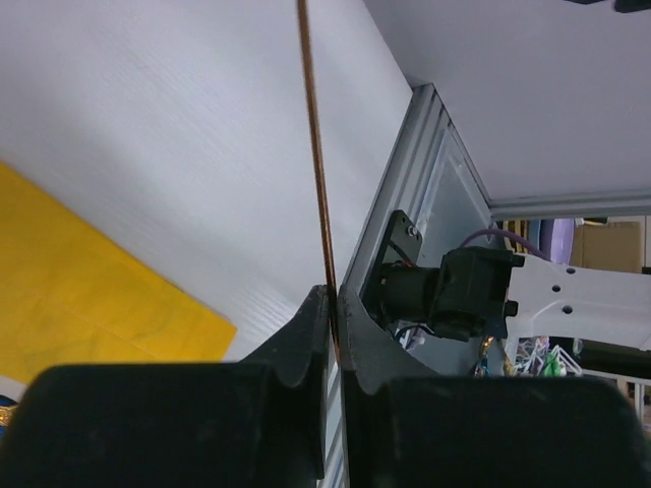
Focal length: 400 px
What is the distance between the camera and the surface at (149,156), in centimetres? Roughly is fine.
26 cm
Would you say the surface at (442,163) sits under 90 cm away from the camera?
yes
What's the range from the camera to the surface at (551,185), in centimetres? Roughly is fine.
69 cm
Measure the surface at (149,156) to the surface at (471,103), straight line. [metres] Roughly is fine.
0.49 m
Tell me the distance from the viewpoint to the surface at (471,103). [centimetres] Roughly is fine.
59 cm
